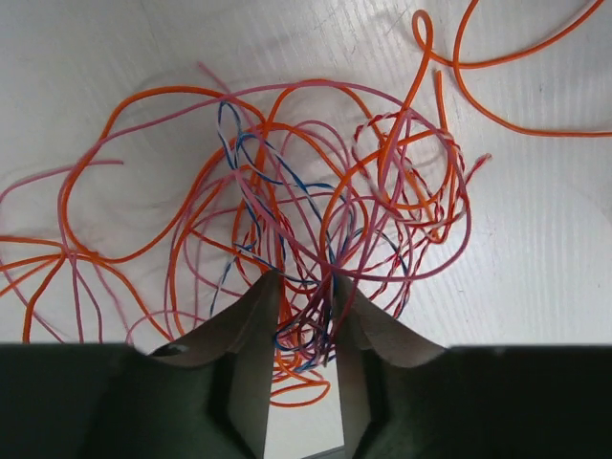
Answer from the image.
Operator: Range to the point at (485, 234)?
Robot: 17.3 cm, roughly.
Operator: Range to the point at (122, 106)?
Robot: 13.8 cm, roughly.
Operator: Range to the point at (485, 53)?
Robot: 13.2 cm, roughly.
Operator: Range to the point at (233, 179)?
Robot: 15.4 cm, roughly.
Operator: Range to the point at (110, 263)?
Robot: 17.5 cm, roughly.
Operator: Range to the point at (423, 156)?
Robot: 15.2 cm, roughly.
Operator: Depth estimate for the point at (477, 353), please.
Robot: I'd estimate 3.2 cm.
